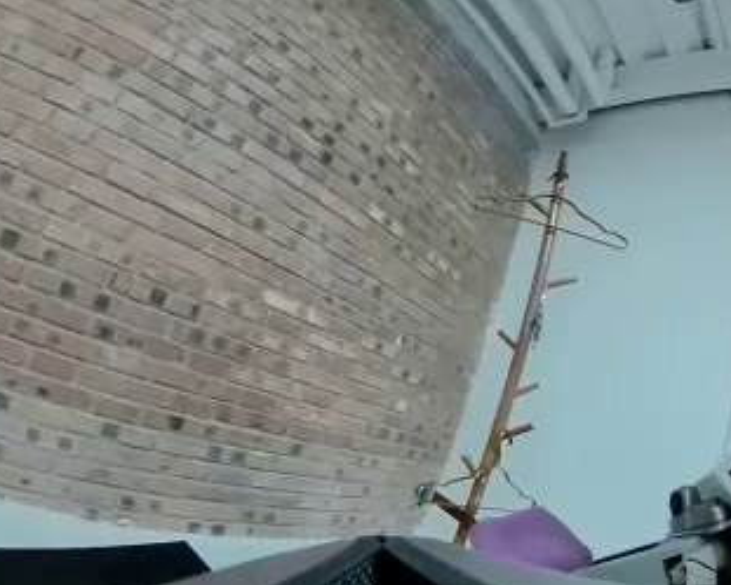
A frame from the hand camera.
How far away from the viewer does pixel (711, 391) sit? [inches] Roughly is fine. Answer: 32
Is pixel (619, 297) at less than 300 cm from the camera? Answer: Yes
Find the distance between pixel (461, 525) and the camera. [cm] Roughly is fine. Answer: 65
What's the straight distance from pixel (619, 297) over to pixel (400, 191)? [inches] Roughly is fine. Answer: 36
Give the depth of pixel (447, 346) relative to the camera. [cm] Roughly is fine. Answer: 143
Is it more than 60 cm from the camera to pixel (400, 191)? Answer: Yes
